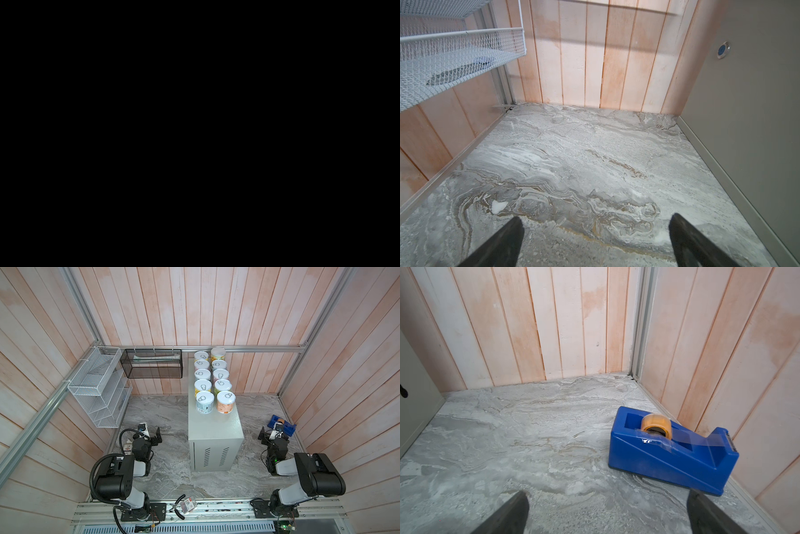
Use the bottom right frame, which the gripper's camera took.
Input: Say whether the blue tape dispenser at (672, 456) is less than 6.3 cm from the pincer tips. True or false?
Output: False.
